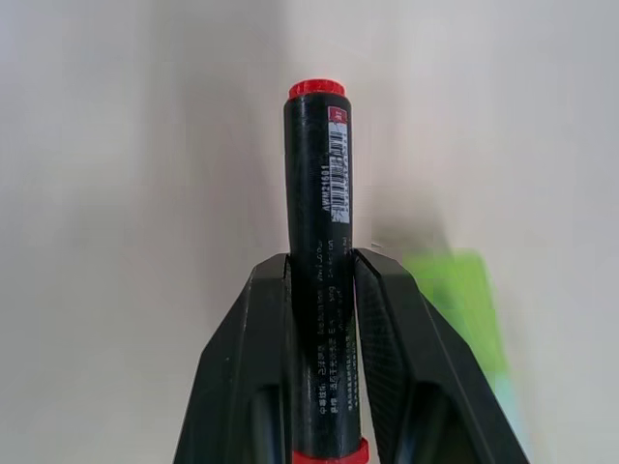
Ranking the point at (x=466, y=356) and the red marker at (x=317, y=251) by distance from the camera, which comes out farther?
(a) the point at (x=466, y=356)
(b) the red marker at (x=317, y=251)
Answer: (b) the red marker at (x=317, y=251)
